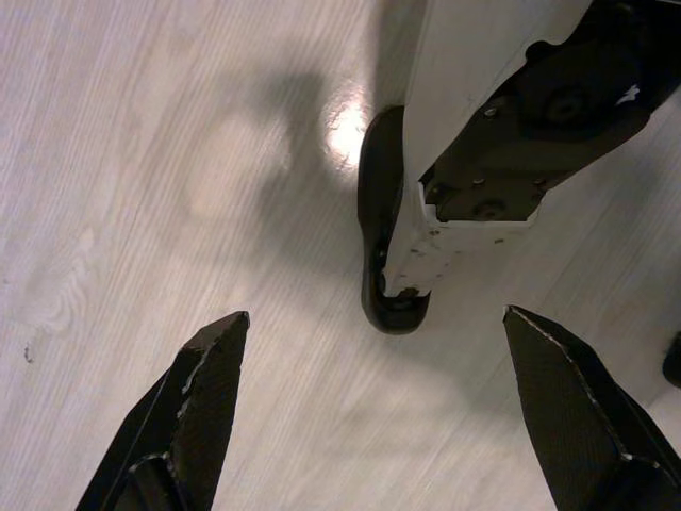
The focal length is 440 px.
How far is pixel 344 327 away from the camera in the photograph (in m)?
0.467

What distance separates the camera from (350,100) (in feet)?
1.361

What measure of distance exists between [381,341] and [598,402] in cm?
40.2

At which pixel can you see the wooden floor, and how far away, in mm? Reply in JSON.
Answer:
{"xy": [129, 159], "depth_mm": 421}

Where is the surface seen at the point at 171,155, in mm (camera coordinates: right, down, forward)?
(-164, -95, 421)

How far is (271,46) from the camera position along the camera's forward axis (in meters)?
0.396

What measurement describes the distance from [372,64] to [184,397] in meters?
0.392

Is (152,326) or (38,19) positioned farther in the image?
(152,326)

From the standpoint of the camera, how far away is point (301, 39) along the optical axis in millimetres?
397

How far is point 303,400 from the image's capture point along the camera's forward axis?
489mm

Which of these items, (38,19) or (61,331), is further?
(61,331)

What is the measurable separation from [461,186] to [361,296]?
26.9 cm

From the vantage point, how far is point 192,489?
74 mm

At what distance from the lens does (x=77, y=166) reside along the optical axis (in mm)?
423

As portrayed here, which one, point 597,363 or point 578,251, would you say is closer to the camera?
point 597,363

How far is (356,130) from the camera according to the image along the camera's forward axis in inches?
16.68

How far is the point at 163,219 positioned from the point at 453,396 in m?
0.366

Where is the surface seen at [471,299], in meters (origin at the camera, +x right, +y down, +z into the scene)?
(0.139, 0.049, 0.458)
